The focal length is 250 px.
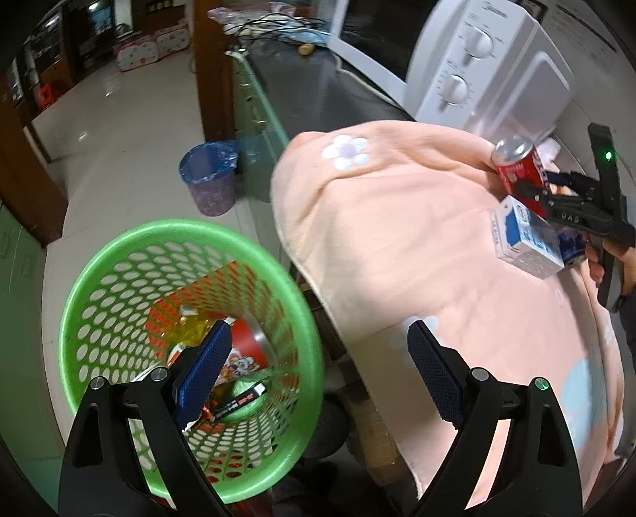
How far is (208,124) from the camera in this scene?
0.86 meters

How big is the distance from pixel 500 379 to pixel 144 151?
1825 mm

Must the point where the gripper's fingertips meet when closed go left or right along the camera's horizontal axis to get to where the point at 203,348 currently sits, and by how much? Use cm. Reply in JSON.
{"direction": "left", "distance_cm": 4.5}

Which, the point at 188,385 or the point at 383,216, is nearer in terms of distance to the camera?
the point at 188,385

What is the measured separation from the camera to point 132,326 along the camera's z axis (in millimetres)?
253

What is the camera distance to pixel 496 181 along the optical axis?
0.839 ft

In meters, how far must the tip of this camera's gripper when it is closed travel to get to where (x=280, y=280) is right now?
0.08

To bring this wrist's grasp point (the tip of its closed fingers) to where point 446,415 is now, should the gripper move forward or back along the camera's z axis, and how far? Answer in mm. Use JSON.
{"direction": "back", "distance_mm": 65}

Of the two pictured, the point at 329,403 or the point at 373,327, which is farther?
the point at 329,403

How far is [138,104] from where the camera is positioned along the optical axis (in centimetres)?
142.5

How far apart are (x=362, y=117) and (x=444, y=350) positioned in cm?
31.1

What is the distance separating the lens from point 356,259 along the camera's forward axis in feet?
0.64

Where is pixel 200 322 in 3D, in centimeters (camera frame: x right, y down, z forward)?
(-18.3, 10.0, 33.4)

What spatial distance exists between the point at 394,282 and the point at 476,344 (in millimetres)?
95

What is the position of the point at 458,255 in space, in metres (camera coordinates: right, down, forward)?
(0.129, -0.001, 0.203)

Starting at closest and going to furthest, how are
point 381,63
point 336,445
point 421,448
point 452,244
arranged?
point 421,448, point 452,244, point 381,63, point 336,445

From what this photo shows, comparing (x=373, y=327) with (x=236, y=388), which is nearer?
(x=373, y=327)

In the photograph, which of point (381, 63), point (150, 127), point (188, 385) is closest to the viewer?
point (188, 385)

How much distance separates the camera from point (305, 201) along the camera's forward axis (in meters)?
0.23

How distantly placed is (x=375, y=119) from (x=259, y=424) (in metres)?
0.43

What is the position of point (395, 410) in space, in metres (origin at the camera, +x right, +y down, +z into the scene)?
(0.063, 0.129, 0.170)

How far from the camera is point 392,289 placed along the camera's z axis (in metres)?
0.18

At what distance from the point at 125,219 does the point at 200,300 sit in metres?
1.05

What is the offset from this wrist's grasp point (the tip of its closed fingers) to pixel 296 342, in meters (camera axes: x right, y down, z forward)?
(-0.020, 0.037, 0.068)

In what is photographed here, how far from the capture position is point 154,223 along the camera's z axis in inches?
8.05

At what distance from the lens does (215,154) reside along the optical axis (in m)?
0.94

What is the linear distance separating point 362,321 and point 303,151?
6.70 inches
